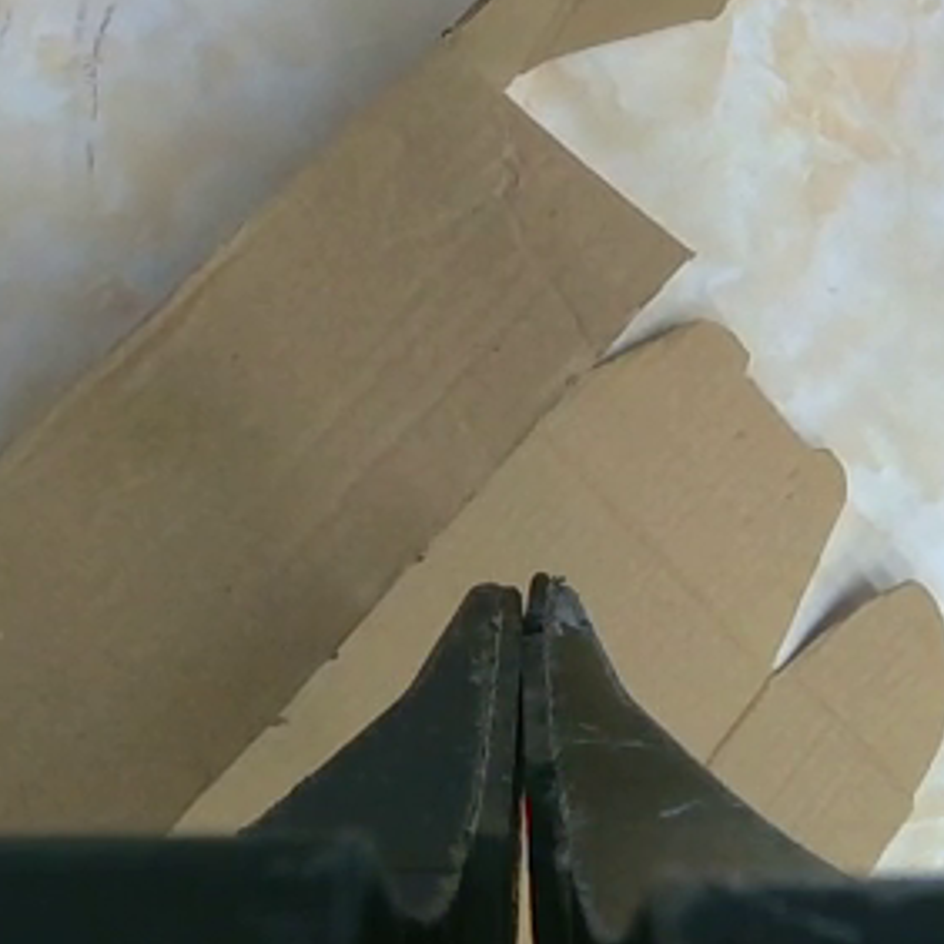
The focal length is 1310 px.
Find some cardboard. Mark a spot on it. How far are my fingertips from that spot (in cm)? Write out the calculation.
Where the fingertips would meet: pixel (524, 619), depth ≈ 14.9 cm
Cardboard: pixel (92, 631), depth ≈ 16.6 cm
Forward = object depth - fingertip depth = 16.6 - 14.9 = 1.7 cm
Right of the fingertips ≈ -5.5 cm
Down from the fingertips ≈ 0.4 cm
Distance = sqrt(forward^2 + right^2 + down^2) = sqrt(1.7^2 + (-5.5)^2 + 0.4^2) = 5.8 cm
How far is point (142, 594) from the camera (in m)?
0.168
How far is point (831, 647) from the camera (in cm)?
31.2
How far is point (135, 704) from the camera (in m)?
0.165
